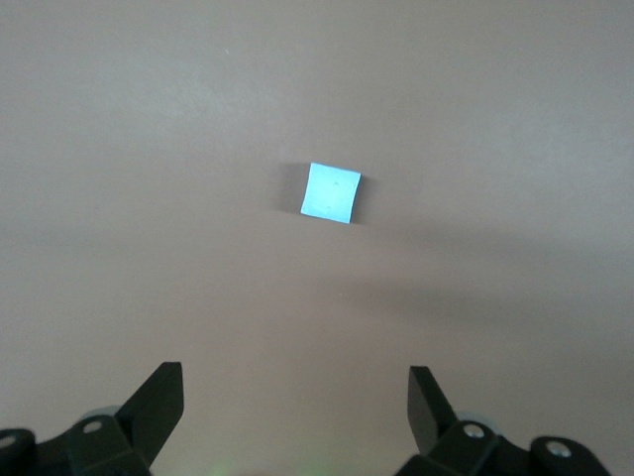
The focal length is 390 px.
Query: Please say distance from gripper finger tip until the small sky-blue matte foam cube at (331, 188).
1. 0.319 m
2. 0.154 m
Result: 1.
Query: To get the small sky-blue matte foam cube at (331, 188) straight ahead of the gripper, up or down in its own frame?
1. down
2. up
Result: 2.
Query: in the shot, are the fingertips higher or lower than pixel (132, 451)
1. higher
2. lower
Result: 1.
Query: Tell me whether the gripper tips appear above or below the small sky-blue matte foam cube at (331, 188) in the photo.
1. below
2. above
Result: 1.
